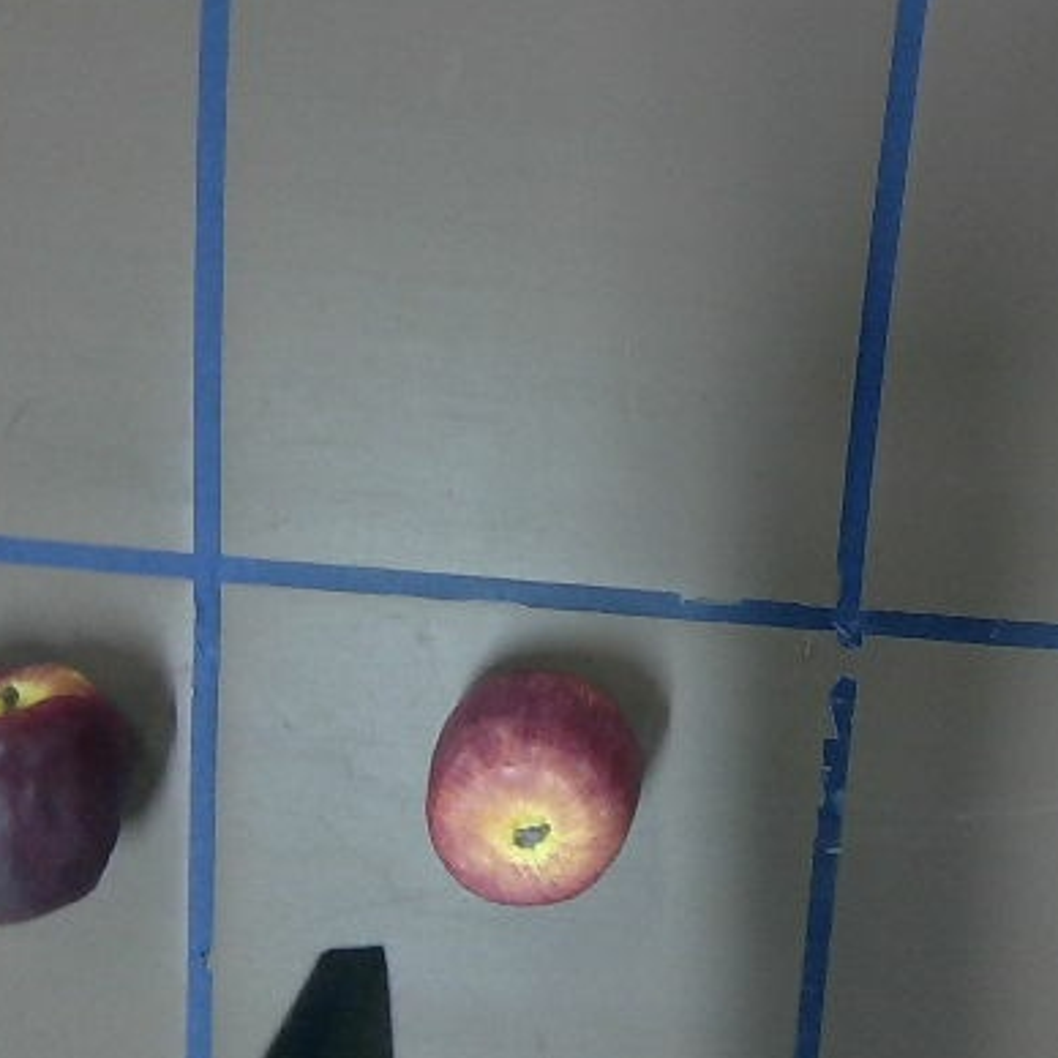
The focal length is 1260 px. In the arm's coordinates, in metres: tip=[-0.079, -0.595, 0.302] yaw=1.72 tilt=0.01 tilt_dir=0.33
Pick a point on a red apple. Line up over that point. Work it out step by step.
Red apple: at (538, 762)
Spot straight below the gripper: (707, 562)
Gap right in the image ~ -0.058 m
Gap up in the image ~ -0.056 m
Image right, in the arm's axes = (cos(yaw), sin(yaw)) = (cos(1.72), sin(1.72)) = (-0.149, 0.989)
Image up, in the arm's axes = (-sin(yaw), cos(yaw)) = (-0.989, -0.149)
Move = gap right * image right + gap up * image up = -0.058 * (-0.149, 0.989) + (-0.056) * (-0.989, -0.149) = (0.064, -0.049) m
Target = tip + move = (-0.079, -0.595) + (0.064, -0.049) = (-0.015, -0.644) m
Distance to move = sqrt(0.064**2 + (-0.049)**2) = 0.081 m
Lined up to begin with (within 0.02 m)? 0.081 >= 0.02, so no
